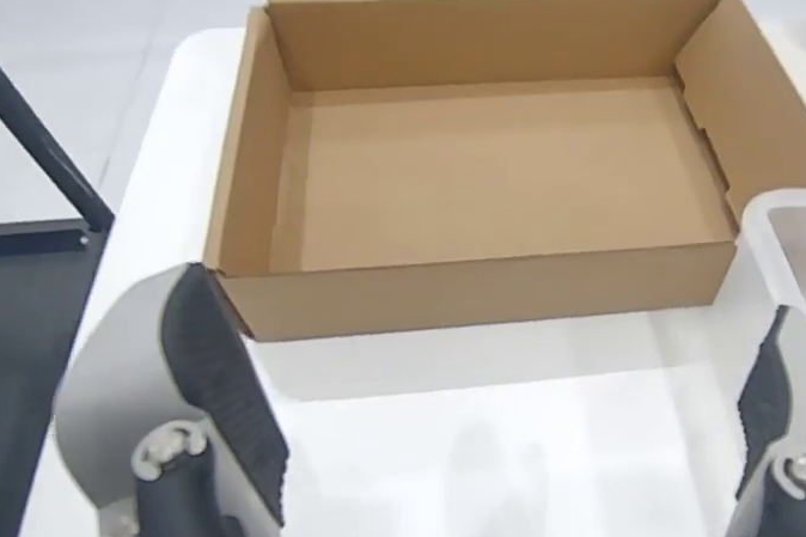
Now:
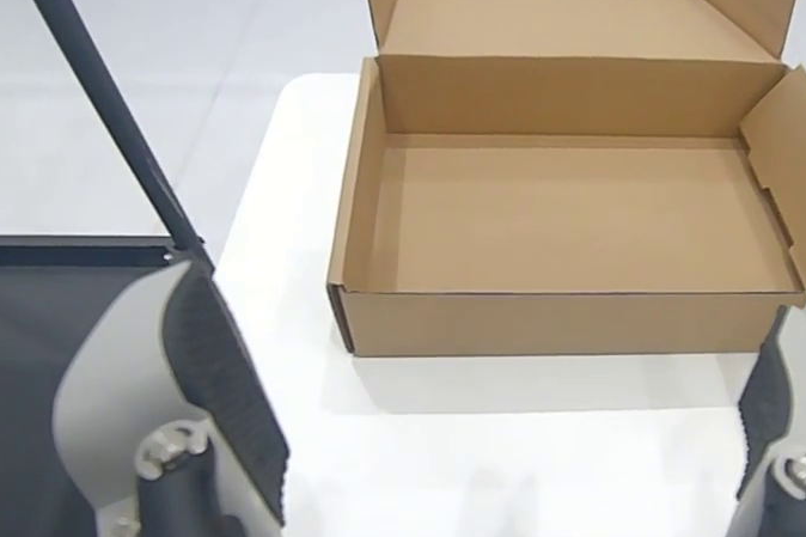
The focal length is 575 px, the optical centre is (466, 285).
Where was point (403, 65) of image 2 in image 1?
[298, 14]
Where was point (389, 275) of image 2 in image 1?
[293, 250]
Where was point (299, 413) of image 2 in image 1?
hidden
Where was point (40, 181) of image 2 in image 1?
out of view
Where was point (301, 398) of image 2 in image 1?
hidden
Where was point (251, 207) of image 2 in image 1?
[148, 185]
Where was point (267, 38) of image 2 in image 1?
out of view
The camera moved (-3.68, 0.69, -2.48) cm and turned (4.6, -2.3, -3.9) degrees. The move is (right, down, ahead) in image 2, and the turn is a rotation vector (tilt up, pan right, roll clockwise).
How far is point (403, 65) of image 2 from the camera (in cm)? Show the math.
Match in image 1: (298, 14)
Lens distortion: small
Without the rotation = (298, 14) rotated by (-4.6, 2.3, 3.9) degrees = (344, 61)
Parallax in x = 344 − 403 = -59 px
Pixels from centre = 344 − 466 = -122 px
Depth = (focal length × move right − pixels from centre × move ahead) / parallax = (575 × (-3.68) − (-122) × (-2.48)) / (-59) = (-2116 − 302.56) / (-59) = -2418.56 / (-59) = 41.0 cm
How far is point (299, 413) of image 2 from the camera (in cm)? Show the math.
Match in image 1: hidden, so can't triangulate
Depth ≈ 31.7 cm
